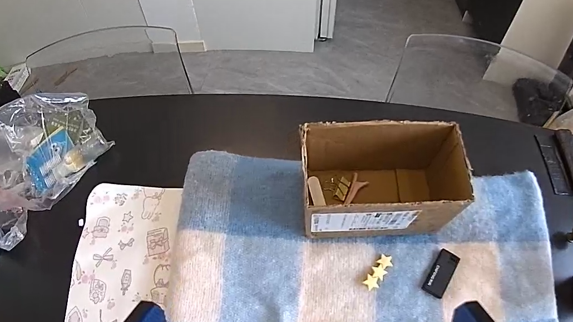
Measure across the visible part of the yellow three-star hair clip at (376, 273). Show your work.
Actual size ≈ 5.4 cm
Edge pixels: (367, 288), (389, 256)
Apparent size = √((389 - 367)² + (288 - 256)²) = 39 px
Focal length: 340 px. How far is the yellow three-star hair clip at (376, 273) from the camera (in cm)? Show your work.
Depth = focal length · actual size / apparent size = 340 · 5.4 / 39 = 47.1 cm
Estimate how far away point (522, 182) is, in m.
0.52
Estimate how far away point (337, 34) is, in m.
1.76
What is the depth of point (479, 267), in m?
0.46
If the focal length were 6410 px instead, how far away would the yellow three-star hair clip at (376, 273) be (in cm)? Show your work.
Depth = focal length · actual size / apparent size = 6410 · 5.4 / 39 = 887.5 cm
